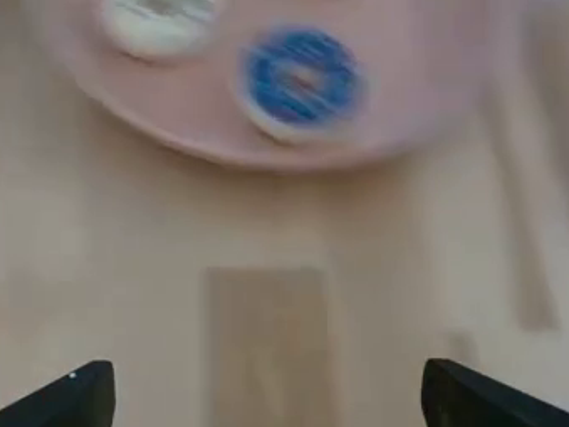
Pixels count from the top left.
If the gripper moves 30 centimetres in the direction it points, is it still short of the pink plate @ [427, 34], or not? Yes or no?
No
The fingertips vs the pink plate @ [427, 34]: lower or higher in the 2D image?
Lower
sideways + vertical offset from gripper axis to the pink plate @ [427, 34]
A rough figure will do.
3 inches to the right, 3 inches up
